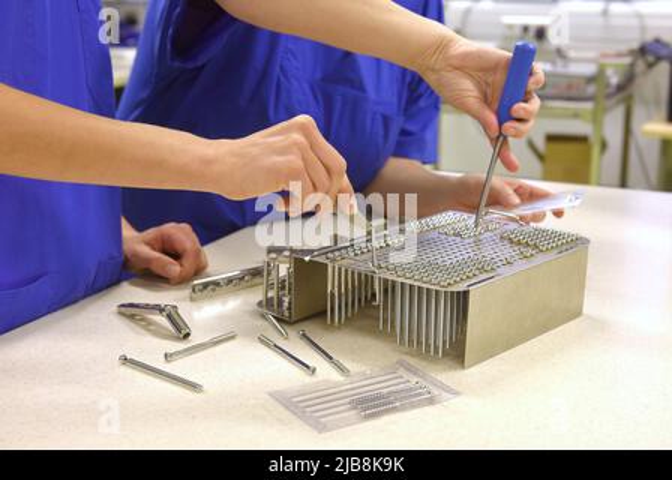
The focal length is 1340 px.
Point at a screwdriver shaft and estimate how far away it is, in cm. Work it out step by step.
Pixel: (488, 180)
Endpoints: (474, 228), (501, 134)
Size in pixels = sqrt((501 - 474)^2 + (228 - 134)^2) = 98 px
True size ≈ 11.4 cm
Depth = focal length * true size / size in pixels = 1340 * 11.4 / 98 = 155.9 cm
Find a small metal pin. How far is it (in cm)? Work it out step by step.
Pixel: (159, 374)
Endpoints: (119, 357), (203, 389)
Size in pixels = sqrt((203 - 119)^2 + (389 - 357)^2) = 90 px
True size ≈ 8.7 cm
Depth = focal length * true size / size in pixels = 1340 * 8.7 / 90 = 129.5 cm
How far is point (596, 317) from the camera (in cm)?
146.0
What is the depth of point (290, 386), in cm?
127.9
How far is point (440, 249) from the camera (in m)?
1.413
